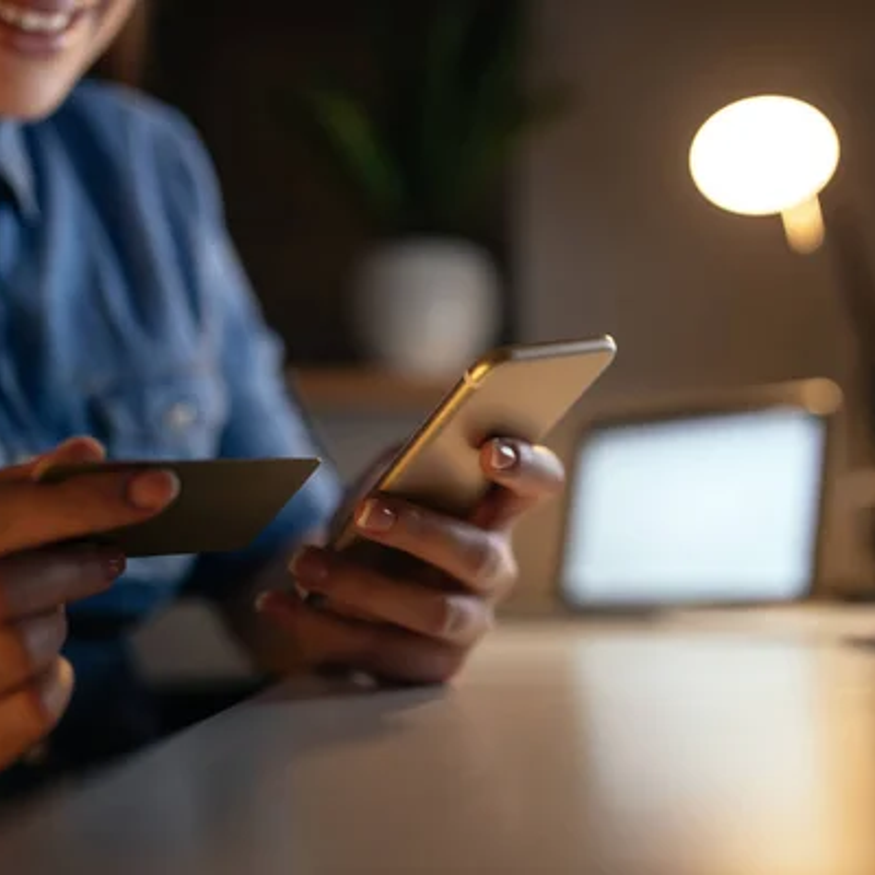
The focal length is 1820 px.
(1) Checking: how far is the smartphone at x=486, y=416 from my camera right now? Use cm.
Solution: Around 76.2 cm.
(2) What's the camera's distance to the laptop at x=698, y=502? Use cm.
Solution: The laptop at x=698, y=502 sits about 135.2 cm away.
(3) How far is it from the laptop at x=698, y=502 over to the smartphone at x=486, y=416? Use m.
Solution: approx 0.608 m
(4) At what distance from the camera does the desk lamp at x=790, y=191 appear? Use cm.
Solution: Its depth is about 134.1 cm.
